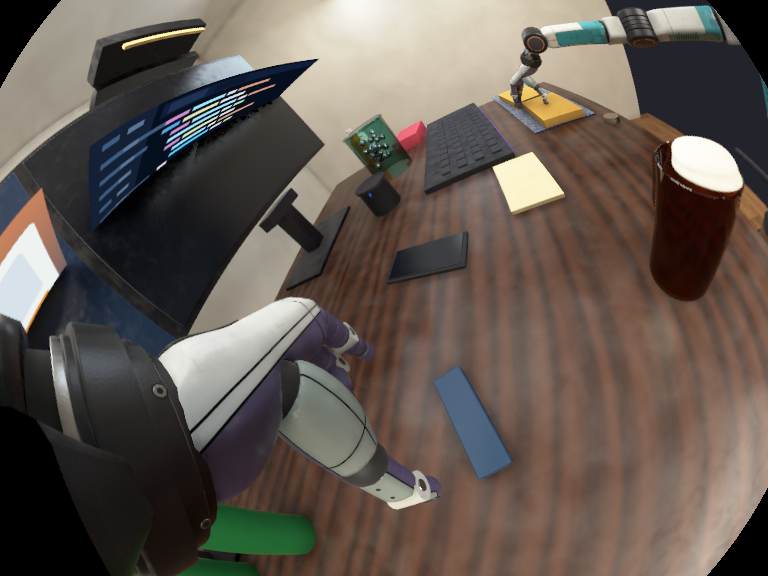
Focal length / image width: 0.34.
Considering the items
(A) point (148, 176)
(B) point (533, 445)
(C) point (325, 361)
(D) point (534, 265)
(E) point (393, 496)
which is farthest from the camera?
(A) point (148, 176)

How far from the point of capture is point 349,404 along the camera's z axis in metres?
0.082

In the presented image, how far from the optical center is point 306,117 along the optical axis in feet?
5.971

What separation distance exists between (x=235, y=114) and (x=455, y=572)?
1158 mm

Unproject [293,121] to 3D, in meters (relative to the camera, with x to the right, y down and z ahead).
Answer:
(-0.394, -0.725, 0.929)

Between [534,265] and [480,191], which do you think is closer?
[534,265]

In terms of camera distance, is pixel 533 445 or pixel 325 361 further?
pixel 533 445

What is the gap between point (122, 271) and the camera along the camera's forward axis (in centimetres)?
34.6

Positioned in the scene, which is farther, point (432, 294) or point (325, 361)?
point (432, 294)

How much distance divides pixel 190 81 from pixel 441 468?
120.2 cm

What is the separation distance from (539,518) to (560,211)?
44.0cm

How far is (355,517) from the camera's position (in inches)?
10.09

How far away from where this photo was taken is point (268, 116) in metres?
0.808

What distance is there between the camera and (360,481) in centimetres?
7.9

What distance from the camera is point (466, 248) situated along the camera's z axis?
44.4 centimetres

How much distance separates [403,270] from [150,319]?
550mm

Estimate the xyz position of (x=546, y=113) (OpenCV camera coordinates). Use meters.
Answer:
(0.455, -0.489, 0.515)

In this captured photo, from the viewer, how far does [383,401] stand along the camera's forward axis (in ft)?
1.189

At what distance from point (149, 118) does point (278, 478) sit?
2.247ft

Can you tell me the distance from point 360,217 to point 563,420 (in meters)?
0.789

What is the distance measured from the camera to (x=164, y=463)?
25 mm

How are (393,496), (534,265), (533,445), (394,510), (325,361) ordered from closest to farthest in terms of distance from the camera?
(393,496)
(325,361)
(533,445)
(394,510)
(534,265)

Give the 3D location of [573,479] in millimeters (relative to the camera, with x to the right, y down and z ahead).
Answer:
(186, 188, 157)
